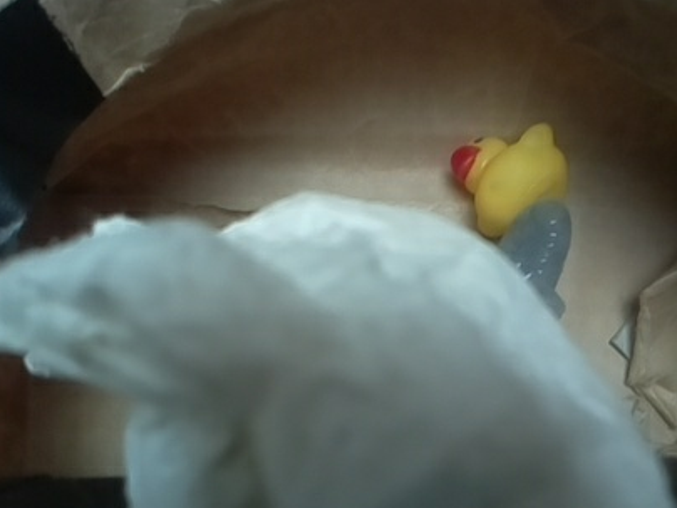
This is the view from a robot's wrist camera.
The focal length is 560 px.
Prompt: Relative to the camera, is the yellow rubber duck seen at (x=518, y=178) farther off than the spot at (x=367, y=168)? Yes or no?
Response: No

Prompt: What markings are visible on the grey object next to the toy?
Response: The grey object bears small, light-coloured marks.

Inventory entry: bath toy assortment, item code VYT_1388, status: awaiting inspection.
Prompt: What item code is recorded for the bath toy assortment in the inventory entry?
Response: The recorded item code is VYT_1388.

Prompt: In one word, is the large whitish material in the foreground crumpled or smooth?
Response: Crumpled

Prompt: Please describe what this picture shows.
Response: The picture shows a yellow rubber duck with a red beak beside a grey object on a brown surface, with crumpled brown paper at the edges and a large, blurry, whitish crumpled material in the foreground.

